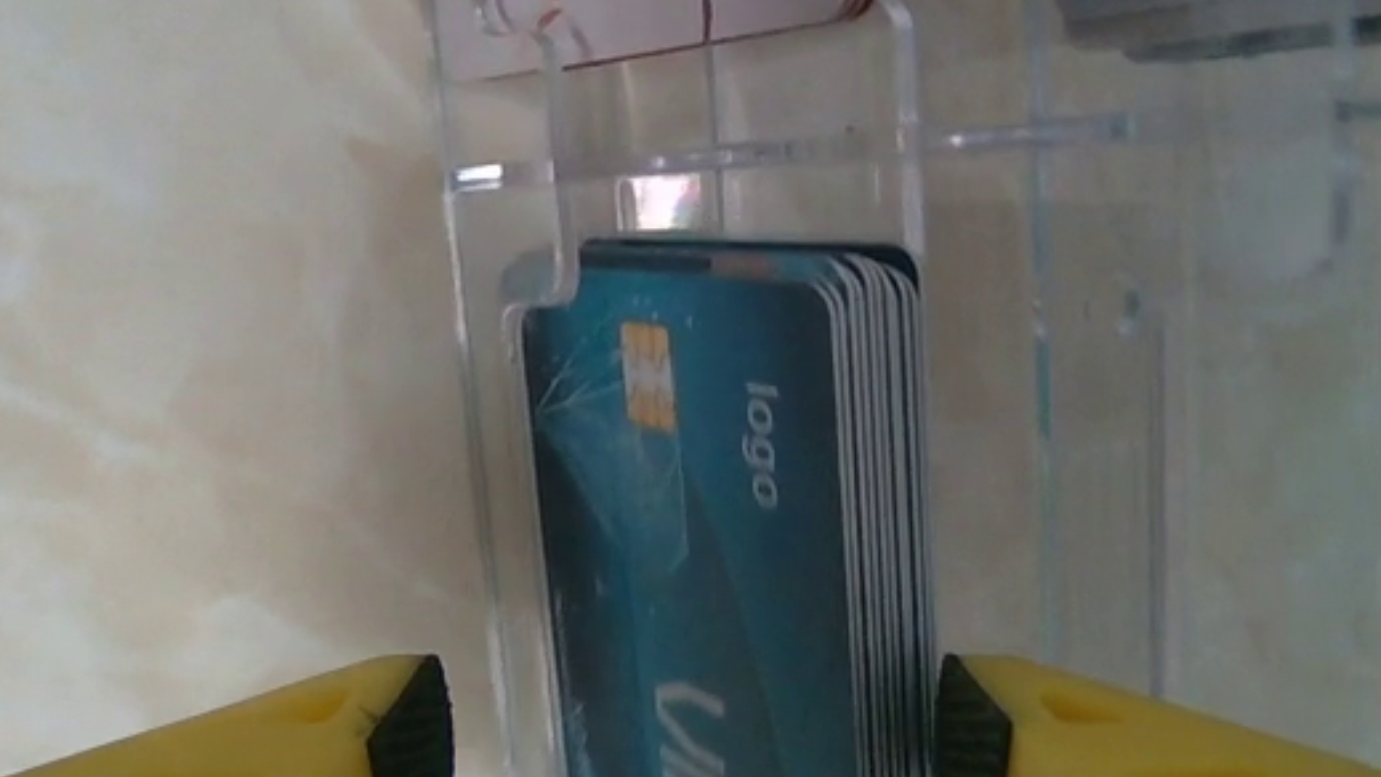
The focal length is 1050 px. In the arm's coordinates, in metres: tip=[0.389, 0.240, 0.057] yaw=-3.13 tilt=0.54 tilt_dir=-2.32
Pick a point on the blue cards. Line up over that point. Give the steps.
Blue cards: pixel (717, 674)
Where the gripper would land: (627, 635)
Error right in the picture ≈ 0.006 m
Error up in the picture ≈ -0.002 m
Picture right, in the arm's axes = (cos(yaw), sin(yaw)) = (cos(-3.13), sin(-3.13)) = (-1.000, -0.012)
Picture up, in the arm's axes = (-sin(yaw), cos(yaw)) = (0.012, -1.000)
Move = error right × picture right + error up × picture up = 0.006 × (-1.000, -0.012) + (-0.002) × (0.012, -1.000) = (-0.006, 0.002) m
Target = tip + move = (0.389, 0.240) + (-0.006, 0.002) = (0.383, 0.242) m
Length of the move = √((-0.006)² + 0.002²) = 0.006 m
Already lined up (within 0.02 m)? 0.006 < 0.02, so yes
